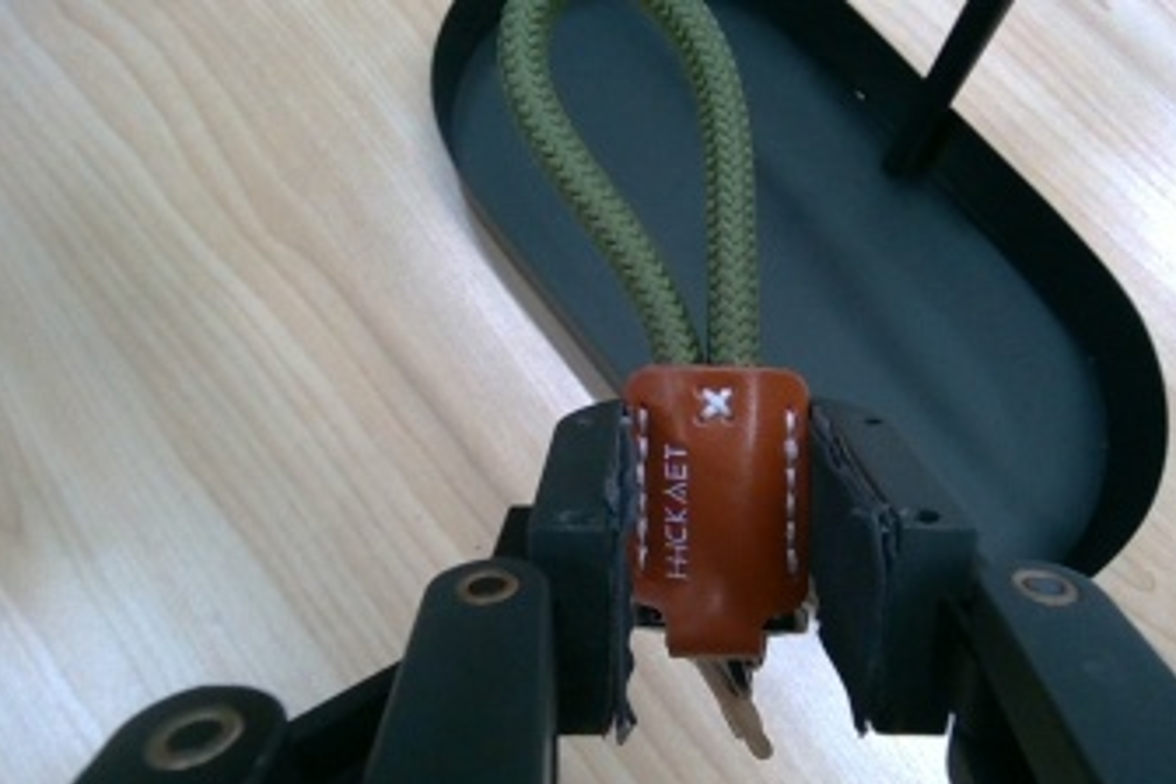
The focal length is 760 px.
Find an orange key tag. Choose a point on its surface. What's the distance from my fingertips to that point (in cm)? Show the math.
Where the fingertips would meet: pixel (713, 463), depth ≈ 11.2 cm
Orange key tag: pixel (719, 418), depth ≈ 9.9 cm
Forward = object depth − fingertip depth = 9.9 − 11.2 = -1.3 cm
Right of the fingertips ≈ 0.0 cm
Down from the fingertips ≈ -0.7 cm
Straight-line distance = √(forward² + right² + down²) = √((-1.3)² + 0.0² + (-0.7)²) = 1.5 cm
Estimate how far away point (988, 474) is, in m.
0.264
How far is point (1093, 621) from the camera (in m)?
0.065
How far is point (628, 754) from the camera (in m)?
0.240
